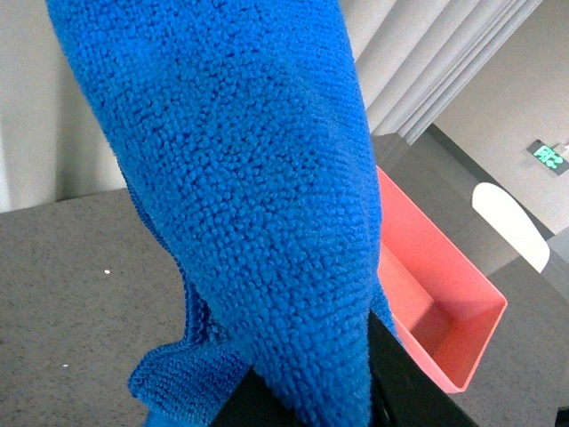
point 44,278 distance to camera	0.40m.
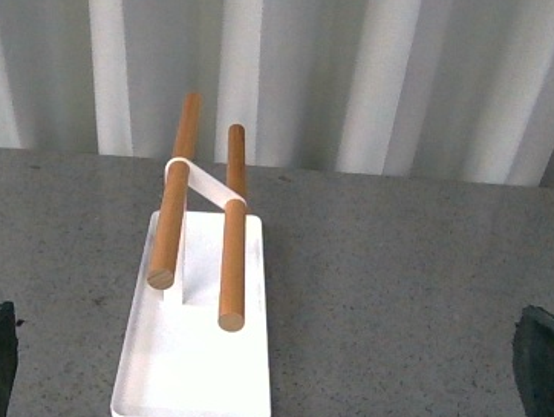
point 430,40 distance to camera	0.65m.
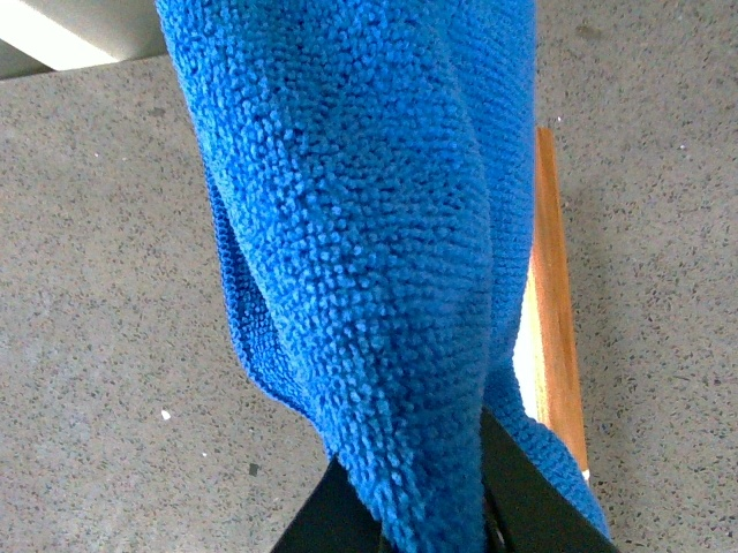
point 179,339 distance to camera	0.30m.
